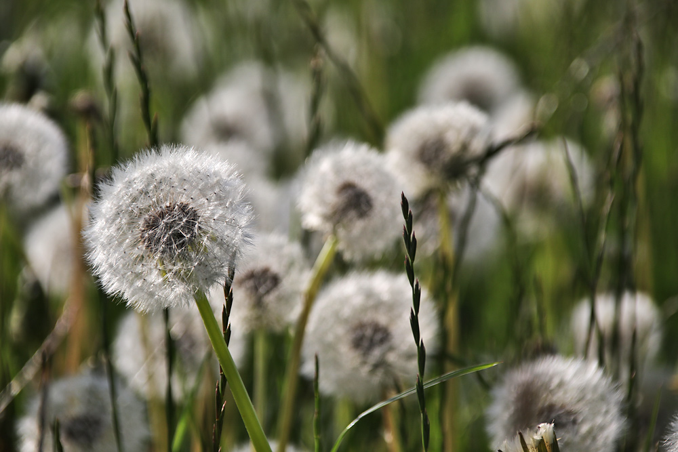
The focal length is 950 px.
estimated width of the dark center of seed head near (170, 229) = 1.6 cm
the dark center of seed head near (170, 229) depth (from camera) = 24.2 cm
